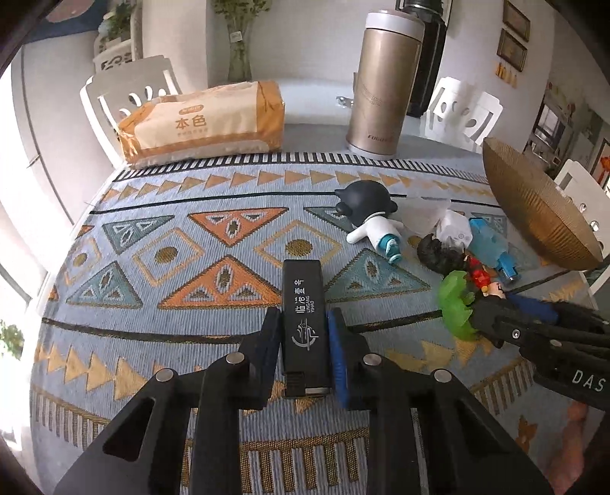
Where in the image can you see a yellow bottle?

This photo doesn't show any yellow bottle.

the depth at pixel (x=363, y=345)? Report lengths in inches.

Its depth is about 3.5 inches.

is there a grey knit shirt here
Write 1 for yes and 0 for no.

0

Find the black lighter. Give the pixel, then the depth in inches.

(x=304, y=321), 4.6 inches

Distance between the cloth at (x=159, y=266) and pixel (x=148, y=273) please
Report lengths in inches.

~0.4 inches

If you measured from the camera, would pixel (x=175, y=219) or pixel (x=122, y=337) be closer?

Pixel (x=122, y=337) is the nearer one.

